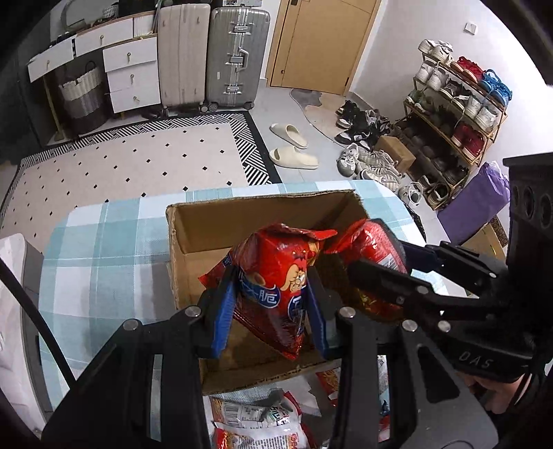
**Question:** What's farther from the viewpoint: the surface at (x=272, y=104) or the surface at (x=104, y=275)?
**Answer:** surface at (x=272, y=104)

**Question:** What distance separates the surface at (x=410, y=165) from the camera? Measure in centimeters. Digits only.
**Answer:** 117.7

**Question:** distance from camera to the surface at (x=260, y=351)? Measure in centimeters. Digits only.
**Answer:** 19.8

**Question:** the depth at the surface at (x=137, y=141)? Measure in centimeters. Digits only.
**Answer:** 99.8

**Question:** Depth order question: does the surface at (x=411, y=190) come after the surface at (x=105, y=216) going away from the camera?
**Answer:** Yes

